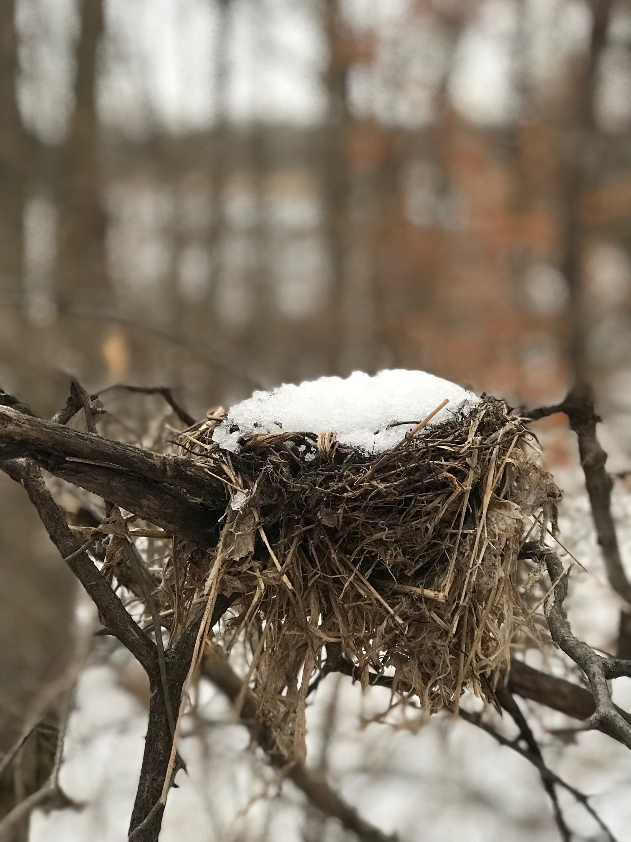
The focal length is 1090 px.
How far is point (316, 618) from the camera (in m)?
0.302
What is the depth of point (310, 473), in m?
0.295
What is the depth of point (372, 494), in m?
0.290
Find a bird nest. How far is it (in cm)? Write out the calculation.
Position in the image: (369, 556)
Edges: (164, 596), (554, 515)
Size in the image = √((554 − 164)² + (596 − 515)²) = 398 px
Real size ≈ 11.0 cm
Depth = focal length × real size / size in the image = 1090 × 11.0 / 398 = 30.1 cm
